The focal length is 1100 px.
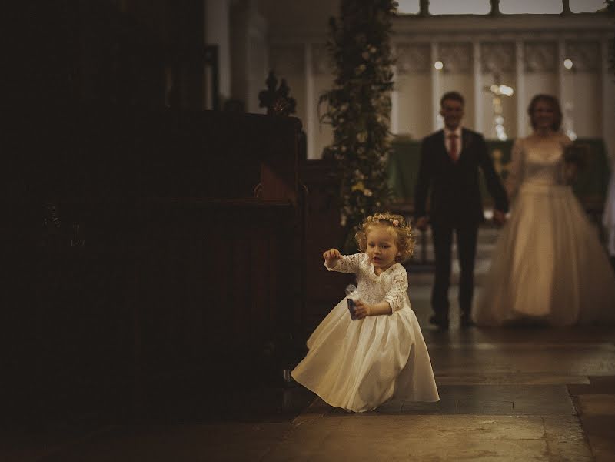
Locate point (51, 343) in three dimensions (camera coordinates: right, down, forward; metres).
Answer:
(-1.05, 0.46, 4.54)

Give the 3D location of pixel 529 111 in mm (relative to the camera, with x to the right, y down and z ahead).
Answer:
(1757, -947, 8714)

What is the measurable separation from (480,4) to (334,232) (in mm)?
12947

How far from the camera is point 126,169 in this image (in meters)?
5.10

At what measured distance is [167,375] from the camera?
4836 millimetres

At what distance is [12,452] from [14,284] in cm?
81

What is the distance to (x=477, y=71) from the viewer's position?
19.1 m

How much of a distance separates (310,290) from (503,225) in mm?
1614

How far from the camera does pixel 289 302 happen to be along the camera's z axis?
561cm

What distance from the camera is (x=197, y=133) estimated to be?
509cm

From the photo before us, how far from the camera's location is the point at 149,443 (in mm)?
4081

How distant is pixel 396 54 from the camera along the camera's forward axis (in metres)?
19.3

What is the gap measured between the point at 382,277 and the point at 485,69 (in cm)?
1503

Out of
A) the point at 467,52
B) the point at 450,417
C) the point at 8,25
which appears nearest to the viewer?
the point at 450,417

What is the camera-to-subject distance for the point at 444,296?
794cm

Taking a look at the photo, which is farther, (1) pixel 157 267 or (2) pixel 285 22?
(2) pixel 285 22

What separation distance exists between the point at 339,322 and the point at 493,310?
3.77 m

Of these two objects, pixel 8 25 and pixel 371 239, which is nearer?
pixel 371 239

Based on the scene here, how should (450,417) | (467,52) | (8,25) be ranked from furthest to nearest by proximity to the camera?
(467,52) → (8,25) → (450,417)

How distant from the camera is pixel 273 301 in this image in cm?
553

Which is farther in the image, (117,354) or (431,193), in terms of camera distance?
(431,193)

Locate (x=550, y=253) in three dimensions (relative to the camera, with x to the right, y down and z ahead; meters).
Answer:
(1.87, 0.17, 8.47)

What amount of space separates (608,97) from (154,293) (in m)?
15.4
